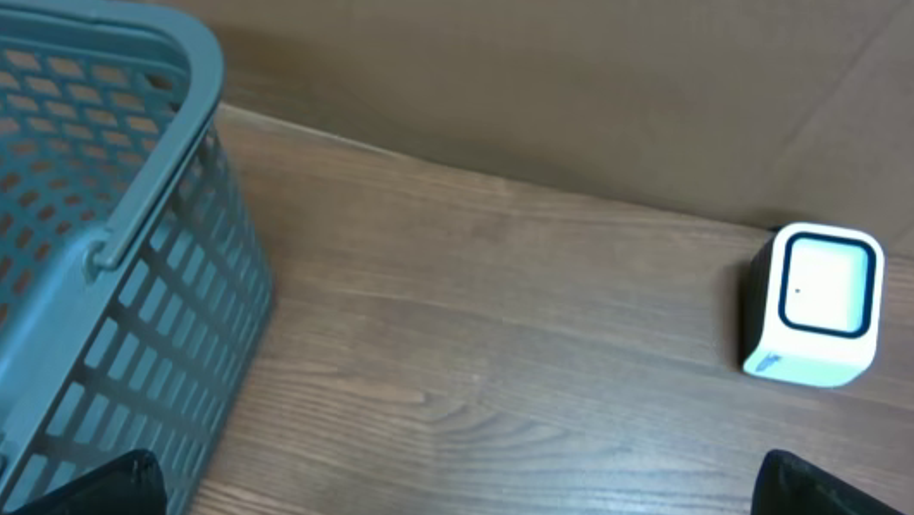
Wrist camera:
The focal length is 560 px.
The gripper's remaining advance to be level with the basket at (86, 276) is 17.2 cm.
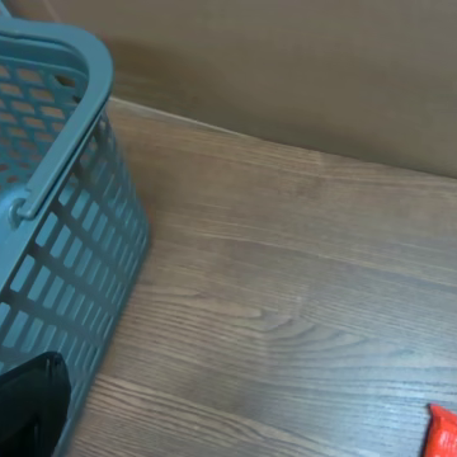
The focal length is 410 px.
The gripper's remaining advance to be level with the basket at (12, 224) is 17.1 cm.
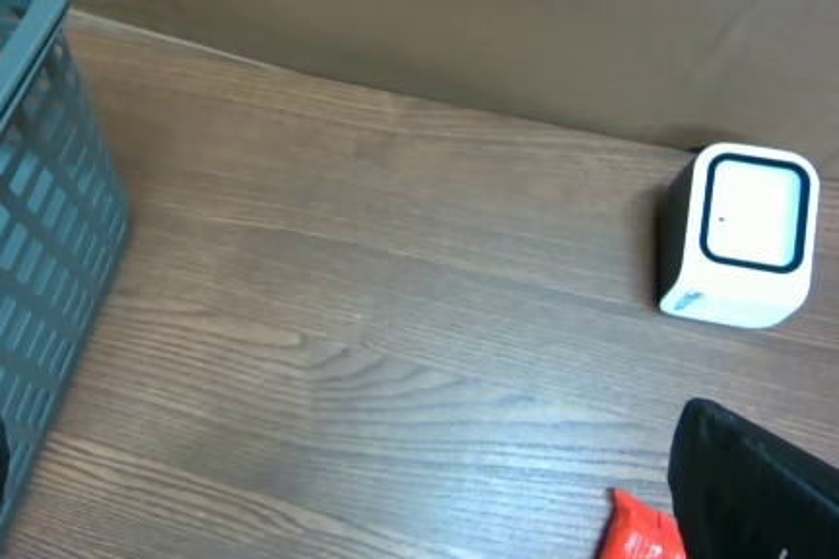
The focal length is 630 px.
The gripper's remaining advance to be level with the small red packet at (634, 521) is 22.9 cm.
